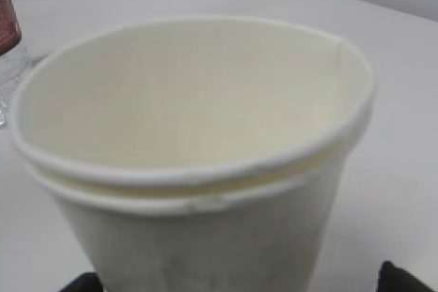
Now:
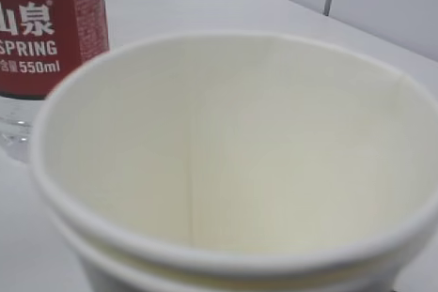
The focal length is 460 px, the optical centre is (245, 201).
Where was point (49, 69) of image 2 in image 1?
out of view
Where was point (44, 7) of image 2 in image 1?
out of view
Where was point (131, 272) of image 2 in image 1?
moved
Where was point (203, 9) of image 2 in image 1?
out of view
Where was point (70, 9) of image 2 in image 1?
out of view
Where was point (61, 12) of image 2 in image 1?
out of view
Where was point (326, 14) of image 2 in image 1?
out of view
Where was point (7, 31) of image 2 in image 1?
out of view
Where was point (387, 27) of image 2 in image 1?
out of view
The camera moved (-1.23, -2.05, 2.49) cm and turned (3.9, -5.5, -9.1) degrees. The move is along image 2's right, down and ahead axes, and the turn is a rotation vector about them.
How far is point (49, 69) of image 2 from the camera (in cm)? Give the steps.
Match in image 1: out of view, so can't triangulate
Depth by eye ≈ 20.2 cm
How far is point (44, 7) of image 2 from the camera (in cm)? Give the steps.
Match in image 1: out of view, so can't triangulate
Depth by eye ≈ 18.7 cm
